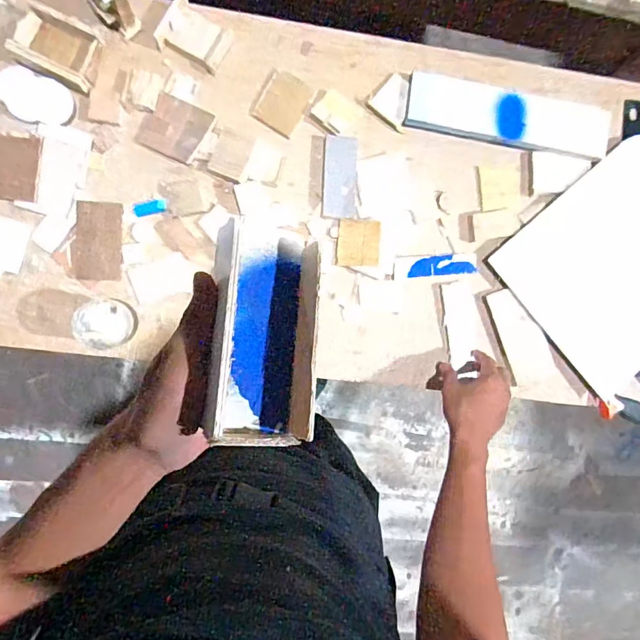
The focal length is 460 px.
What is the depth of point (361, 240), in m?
0.679
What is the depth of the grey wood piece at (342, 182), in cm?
68.2
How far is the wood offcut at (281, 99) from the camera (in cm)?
68.4
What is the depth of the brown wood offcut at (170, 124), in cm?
66.2
